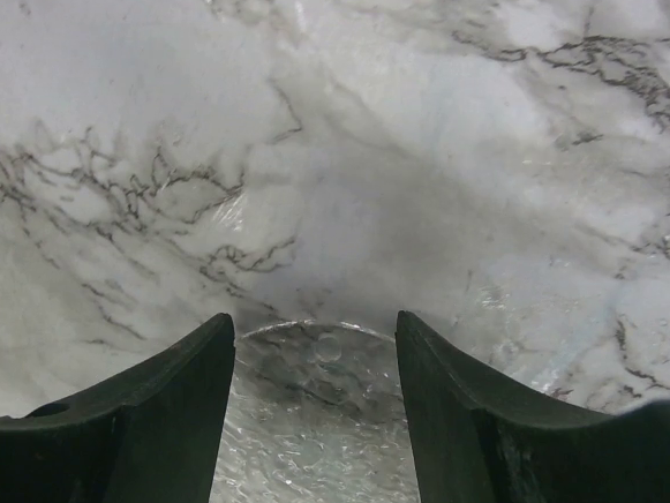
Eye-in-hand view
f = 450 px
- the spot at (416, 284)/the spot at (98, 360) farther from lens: The spot at (98, 360).
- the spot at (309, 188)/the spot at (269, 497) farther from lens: The spot at (269, 497).
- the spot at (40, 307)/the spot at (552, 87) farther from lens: The spot at (40, 307).
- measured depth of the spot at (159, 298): 6.3 inches.
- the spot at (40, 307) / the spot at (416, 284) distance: 5.5 inches.
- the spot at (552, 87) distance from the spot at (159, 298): 5.6 inches.
